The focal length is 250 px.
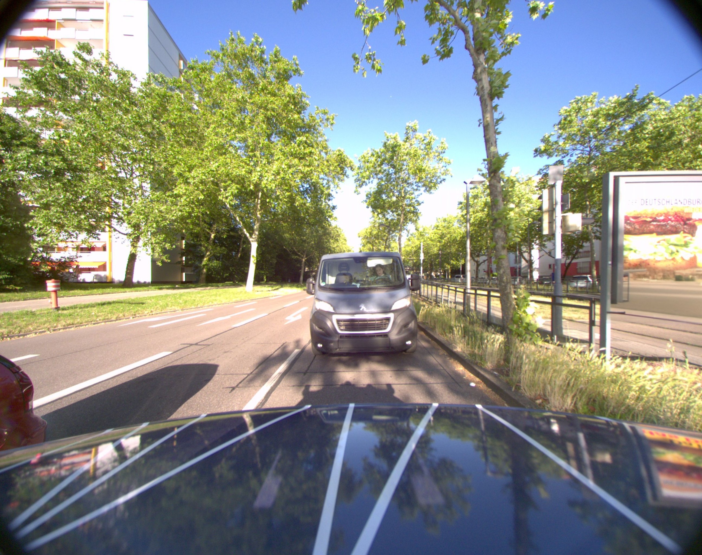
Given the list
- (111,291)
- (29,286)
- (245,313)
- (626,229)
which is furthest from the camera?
(111,291)

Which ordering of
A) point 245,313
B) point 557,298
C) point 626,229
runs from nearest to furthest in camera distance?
point 626,229
point 557,298
point 245,313

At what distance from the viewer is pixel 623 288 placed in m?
3.16

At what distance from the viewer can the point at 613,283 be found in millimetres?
3186

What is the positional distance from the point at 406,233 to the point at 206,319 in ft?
79.8

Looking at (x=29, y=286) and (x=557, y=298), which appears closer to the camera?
(x=557, y=298)

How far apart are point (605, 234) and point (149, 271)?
148ft

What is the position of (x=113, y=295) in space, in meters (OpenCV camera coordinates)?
(-16.35, 1.03, 16.89)

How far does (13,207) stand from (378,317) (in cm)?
2244

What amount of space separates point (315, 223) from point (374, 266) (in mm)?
22172

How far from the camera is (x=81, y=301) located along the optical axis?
13475 mm

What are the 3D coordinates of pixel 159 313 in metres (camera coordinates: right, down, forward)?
(-9.32, 1.63, 11.95)

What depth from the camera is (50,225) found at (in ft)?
43.1

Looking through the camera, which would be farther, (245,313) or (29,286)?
(29,286)

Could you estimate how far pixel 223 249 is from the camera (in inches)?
1501

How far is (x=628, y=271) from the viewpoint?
3108 millimetres

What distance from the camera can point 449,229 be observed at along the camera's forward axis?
40.4m

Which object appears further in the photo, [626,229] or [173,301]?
[173,301]

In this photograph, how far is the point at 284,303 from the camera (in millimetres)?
16860

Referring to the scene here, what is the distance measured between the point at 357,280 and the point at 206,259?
104ft

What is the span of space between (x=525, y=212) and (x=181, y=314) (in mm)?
14724

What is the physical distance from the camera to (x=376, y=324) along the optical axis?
413 cm

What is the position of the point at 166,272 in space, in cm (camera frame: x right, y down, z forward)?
(-2862, -115, 3795)
